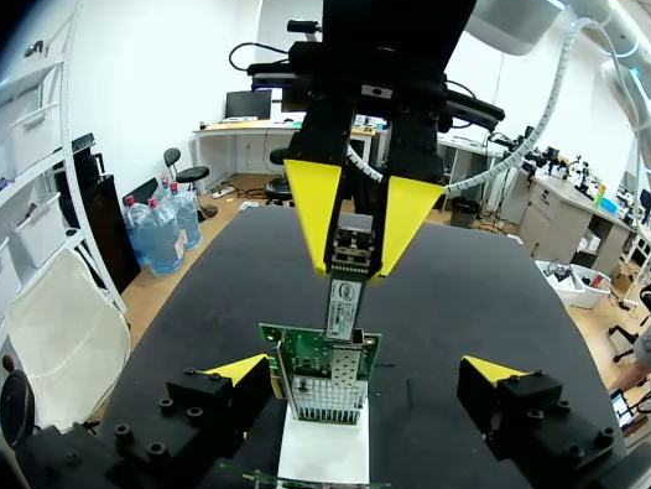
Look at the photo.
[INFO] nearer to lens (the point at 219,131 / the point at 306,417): the point at 306,417
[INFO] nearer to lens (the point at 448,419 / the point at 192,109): the point at 448,419
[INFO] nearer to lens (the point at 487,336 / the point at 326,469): the point at 326,469
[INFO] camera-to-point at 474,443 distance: 170 mm
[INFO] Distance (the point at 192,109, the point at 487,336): 2916 mm
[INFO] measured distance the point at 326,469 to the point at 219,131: 2674 mm
